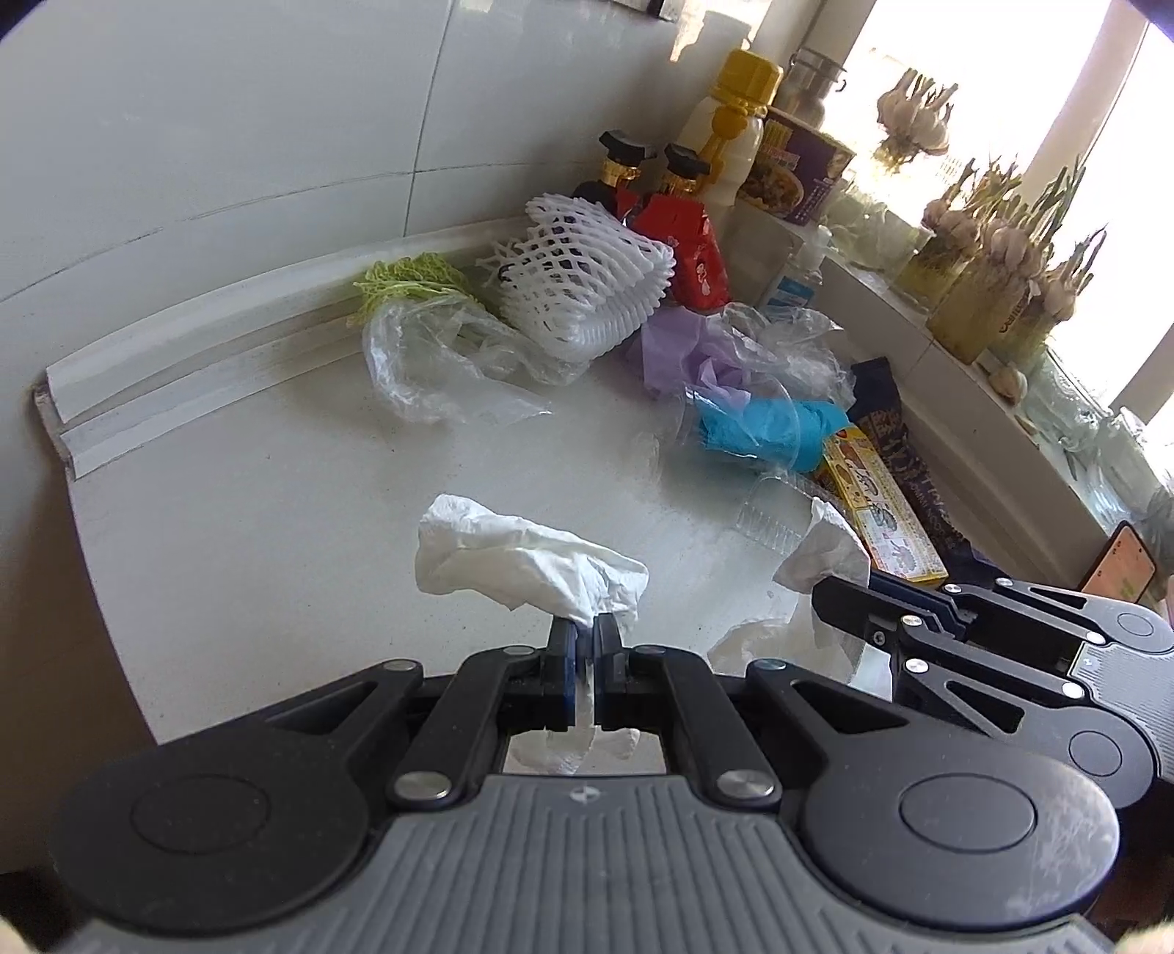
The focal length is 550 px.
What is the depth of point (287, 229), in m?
0.226
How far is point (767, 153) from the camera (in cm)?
36.7
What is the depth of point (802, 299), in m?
0.378
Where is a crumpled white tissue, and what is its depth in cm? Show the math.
Position in the image: (514, 562)
Edge pixels: (418, 540), (646, 586)
Size in the image = sqrt((646 - 418)**2 + (586 - 540)**2) = 233 px
True size ~ 6.3 cm
Depth = focal length * true size / size in the image = 550 * 6.3 / 233 = 14.9 cm
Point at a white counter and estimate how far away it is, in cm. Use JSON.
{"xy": [257, 514], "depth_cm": 21.5}
